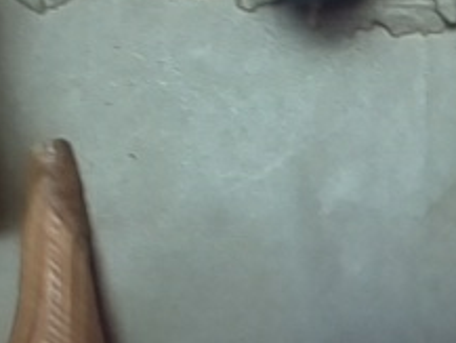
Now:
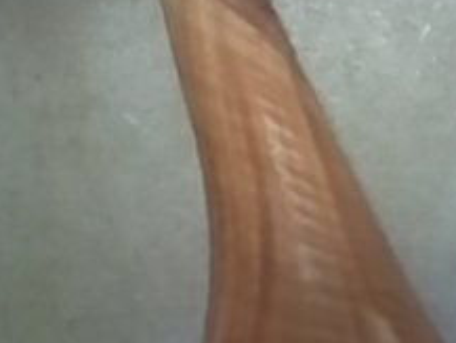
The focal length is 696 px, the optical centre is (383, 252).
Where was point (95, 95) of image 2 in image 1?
out of view
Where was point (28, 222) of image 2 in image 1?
out of view
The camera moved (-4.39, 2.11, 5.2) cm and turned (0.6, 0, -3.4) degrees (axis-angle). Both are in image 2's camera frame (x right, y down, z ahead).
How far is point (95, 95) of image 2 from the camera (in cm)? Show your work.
In image 1: out of view, so can't triangulate
Depth: about 6.2 cm
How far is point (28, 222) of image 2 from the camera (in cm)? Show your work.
In image 1: out of view, so can't triangulate
Depth: about 6.1 cm
